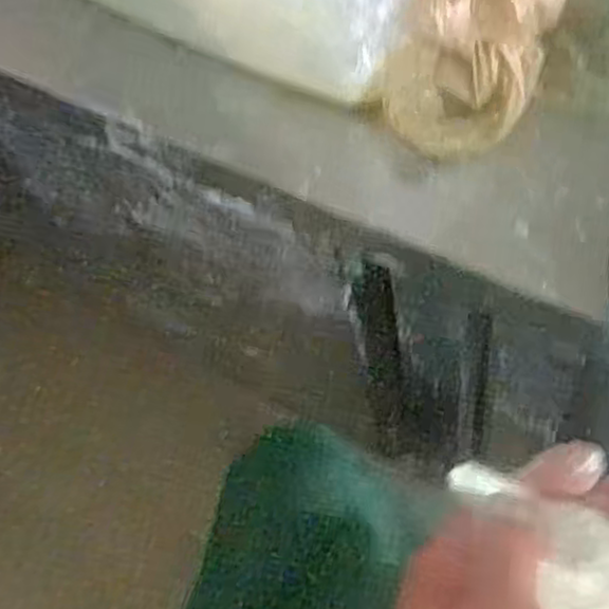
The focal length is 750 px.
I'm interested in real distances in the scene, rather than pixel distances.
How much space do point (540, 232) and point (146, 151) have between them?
251 millimetres

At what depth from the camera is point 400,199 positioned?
1.324 feet

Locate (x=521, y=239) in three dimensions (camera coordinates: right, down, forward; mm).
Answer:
(113, -34, 380)

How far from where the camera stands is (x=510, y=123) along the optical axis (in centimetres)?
40.0

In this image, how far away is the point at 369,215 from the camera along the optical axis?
401 millimetres

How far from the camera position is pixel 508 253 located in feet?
1.25

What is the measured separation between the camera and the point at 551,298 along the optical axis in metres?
0.37

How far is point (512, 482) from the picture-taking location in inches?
12.17

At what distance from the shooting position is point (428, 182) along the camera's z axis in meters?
0.41

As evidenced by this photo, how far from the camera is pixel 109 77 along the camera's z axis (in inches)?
19.08

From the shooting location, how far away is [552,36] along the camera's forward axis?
408mm

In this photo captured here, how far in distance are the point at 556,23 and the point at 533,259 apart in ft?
0.46

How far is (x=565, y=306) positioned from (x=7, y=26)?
445 millimetres

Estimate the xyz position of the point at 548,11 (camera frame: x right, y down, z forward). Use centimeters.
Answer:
(13.5, -16.3, 38.7)

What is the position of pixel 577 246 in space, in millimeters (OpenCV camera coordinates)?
(142, -30, 378)
